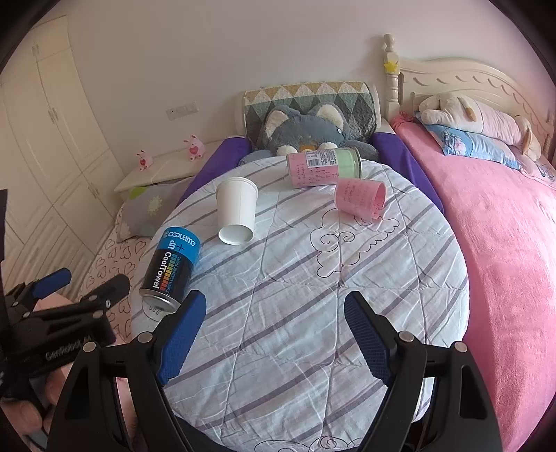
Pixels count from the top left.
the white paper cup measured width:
5.8 cm
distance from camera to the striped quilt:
19.9 cm
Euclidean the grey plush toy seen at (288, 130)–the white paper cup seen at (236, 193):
69.7 cm
